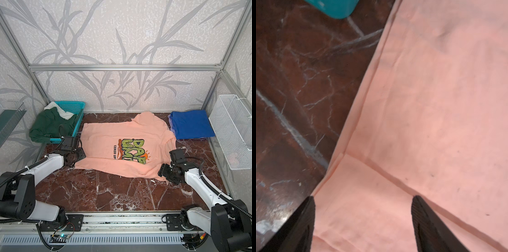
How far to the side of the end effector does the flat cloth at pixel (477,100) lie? Just about 11.9 centimeters right.
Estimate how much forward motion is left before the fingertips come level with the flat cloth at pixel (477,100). 8.6 centimeters in the pointing direction.
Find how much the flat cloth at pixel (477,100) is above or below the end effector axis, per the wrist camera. The flat cloth at pixel (477,100) is 3.2 centimeters up.
